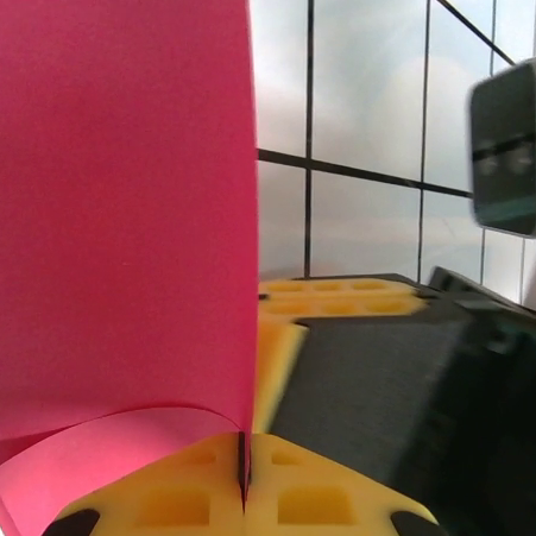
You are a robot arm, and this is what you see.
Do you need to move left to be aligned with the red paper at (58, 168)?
Yes.
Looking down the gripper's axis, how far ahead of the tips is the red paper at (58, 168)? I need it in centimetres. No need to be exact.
About 4 centimetres.
